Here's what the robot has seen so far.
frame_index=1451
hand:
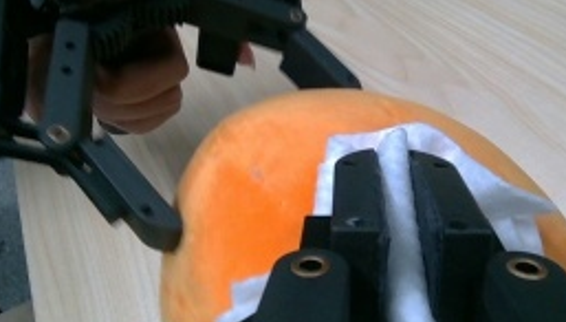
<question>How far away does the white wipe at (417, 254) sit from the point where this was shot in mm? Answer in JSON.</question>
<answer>{"result_mm": 85}</answer>
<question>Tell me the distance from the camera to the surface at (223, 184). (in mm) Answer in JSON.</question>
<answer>{"result_mm": 139}</answer>
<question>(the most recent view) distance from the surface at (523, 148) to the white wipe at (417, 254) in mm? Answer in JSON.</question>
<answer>{"result_mm": 174}</answer>
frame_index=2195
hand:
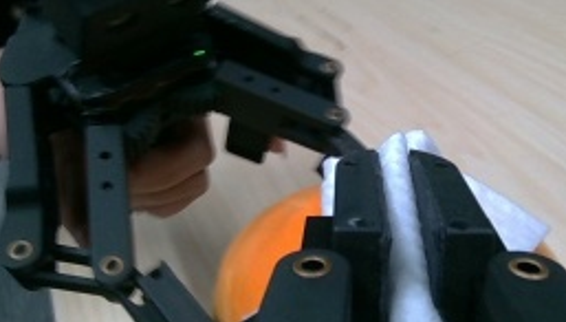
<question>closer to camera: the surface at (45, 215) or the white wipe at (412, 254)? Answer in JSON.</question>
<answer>{"result": "white wipe at (412, 254)"}</answer>
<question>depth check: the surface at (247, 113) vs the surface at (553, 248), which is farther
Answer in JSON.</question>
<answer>{"result": "surface at (553, 248)"}</answer>
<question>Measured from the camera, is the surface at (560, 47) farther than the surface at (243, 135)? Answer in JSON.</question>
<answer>{"result": true}</answer>
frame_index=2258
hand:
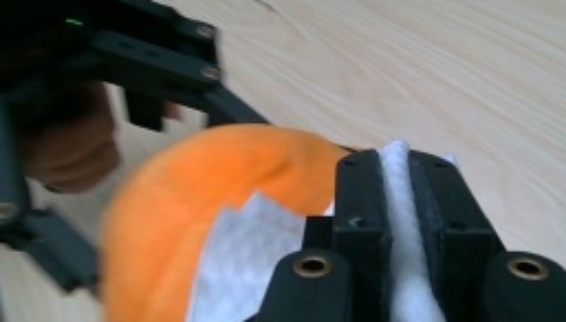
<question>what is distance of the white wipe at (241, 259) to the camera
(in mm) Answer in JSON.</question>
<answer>{"result_mm": 105}</answer>
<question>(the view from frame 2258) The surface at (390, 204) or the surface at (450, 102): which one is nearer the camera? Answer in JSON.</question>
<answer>{"result": "surface at (390, 204)"}</answer>
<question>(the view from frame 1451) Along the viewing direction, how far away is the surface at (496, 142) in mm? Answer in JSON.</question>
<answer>{"result_mm": 236}</answer>
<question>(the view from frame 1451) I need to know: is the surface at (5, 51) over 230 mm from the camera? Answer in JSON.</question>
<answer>{"result": false}</answer>
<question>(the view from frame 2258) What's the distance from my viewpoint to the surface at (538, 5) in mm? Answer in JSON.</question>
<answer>{"result_mm": 346}</answer>
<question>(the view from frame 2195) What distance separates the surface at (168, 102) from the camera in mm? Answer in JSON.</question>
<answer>{"result_mm": 174}</answer>
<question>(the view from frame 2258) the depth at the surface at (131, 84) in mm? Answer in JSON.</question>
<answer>{"result_mm": 195}</answer>
